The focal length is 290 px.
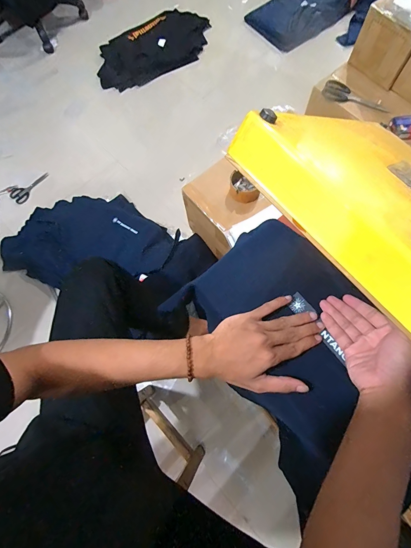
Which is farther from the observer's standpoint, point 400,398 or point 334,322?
point 334,322

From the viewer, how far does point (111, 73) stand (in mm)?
1601

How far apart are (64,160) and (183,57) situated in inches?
37.65

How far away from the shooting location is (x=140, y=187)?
2056 mm

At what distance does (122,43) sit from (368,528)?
2.098 m

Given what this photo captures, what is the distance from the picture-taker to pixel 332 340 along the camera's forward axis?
16.35 inches

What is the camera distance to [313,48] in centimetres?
160.7

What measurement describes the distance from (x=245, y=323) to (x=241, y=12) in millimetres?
2043

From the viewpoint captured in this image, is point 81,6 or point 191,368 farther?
point 81,6

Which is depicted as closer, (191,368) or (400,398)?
(400,398)

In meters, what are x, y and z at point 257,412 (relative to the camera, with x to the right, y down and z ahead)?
(0.193, 0.507, 1.080)

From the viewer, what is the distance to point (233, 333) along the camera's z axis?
0.403 meters

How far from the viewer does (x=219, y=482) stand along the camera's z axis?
1000 mm

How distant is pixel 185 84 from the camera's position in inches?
66.34

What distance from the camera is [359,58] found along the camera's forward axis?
0.772 m

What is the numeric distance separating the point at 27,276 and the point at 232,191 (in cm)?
108.7

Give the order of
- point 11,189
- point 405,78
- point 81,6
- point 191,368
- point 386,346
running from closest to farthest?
1. point 386,346
2. point 191,368
3. point 405,78
4. point 11,189
5. point 81,6

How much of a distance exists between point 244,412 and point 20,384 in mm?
888

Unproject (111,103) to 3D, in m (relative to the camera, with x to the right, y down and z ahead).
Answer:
(-0.543, -0.998, 1.677)

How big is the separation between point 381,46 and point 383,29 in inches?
1.47

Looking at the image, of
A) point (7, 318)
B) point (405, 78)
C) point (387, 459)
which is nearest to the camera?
point (387, 459)

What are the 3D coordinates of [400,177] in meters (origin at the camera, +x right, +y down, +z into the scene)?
(0.193, -0.095, 0.274)

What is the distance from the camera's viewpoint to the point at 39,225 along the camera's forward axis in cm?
140.6
